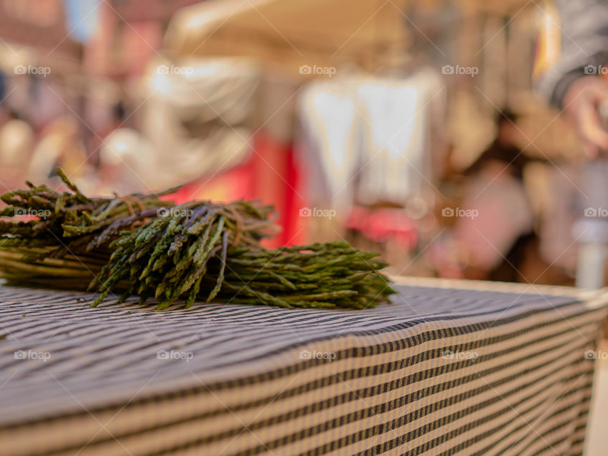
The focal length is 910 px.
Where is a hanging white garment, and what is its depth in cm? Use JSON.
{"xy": [396, 137], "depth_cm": 474.0}
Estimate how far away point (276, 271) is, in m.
2.008
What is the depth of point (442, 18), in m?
5.279
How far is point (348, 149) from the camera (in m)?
4.928
